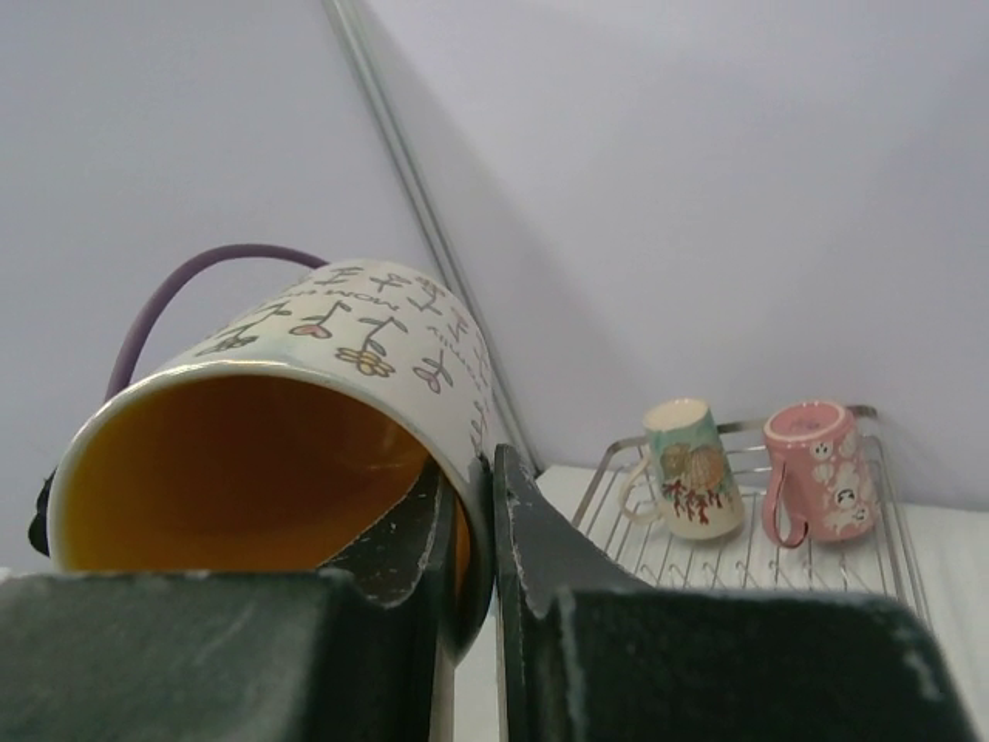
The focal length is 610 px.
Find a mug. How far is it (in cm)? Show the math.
Location: (702, 506)
Edges: (648, 412), (694, 538)
Size in the image = √((694 - 648)² + (538 - 412)²) = 134 px
Physical size ≈ 15.2 cm
Depth = focal length × physical size / size in the image = 610 × 15.2 / 134 = 69.2 cm
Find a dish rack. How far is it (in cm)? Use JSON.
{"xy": [876, 563], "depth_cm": 57.6}
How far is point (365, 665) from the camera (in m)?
0.038
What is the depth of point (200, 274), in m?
0.755
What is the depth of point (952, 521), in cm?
59.9
